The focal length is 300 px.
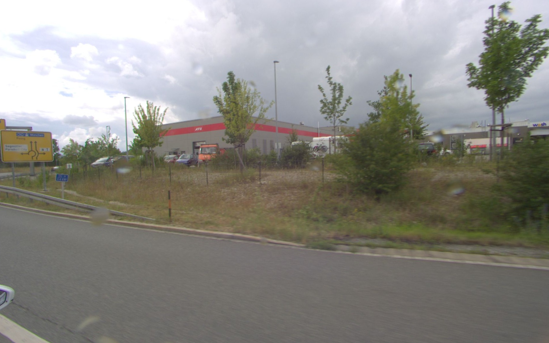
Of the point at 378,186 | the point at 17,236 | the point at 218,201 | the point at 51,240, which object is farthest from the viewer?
the point at 218,201

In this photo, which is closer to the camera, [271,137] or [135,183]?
[135,183]

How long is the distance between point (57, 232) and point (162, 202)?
5007 millimetres

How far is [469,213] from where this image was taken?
8687 millimetres

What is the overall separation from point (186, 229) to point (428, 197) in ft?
25.2

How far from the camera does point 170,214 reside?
29.0 feet

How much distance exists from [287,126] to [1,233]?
2014 inches

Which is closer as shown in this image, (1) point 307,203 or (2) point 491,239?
(2) point 491,239

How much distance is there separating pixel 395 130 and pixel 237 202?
252 inches

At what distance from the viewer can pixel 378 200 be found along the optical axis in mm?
10526

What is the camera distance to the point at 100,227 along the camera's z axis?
334 inches

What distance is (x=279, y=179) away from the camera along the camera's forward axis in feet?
41.8

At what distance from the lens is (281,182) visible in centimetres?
1305

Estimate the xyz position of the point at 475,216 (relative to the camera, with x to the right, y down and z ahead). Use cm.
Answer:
(581, 126, 852)

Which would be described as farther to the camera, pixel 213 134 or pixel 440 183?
pixel 213 134

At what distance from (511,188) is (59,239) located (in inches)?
452

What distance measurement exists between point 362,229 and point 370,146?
364cm

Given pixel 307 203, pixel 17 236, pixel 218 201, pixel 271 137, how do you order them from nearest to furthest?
pixel 17 236 < pixel 307 203 < pixel 218 201 < pixel 271 137

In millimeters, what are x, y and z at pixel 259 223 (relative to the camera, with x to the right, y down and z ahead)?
(-430, 1446, 8553)

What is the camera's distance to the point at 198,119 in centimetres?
4925

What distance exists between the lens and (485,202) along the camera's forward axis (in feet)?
29.5

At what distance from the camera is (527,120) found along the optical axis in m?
41.4

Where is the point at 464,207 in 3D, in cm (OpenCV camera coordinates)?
(572, 104, 886)
